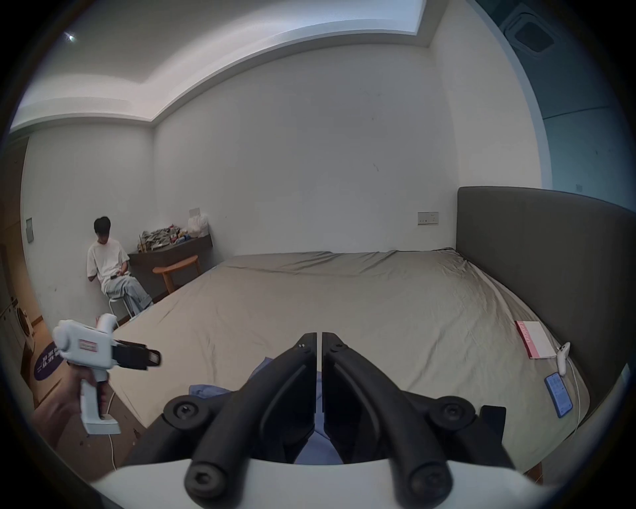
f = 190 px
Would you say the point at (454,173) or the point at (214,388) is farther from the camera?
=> the point at (454,173)
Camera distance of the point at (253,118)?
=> 1306 mm
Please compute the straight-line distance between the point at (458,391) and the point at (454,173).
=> 1462 mm
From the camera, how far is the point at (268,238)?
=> 1619 mm
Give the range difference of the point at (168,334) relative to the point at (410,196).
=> -653 mm
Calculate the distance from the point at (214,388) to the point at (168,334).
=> 432 mm
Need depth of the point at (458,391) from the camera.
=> 303 mm
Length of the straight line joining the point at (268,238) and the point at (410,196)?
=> 1229 mm
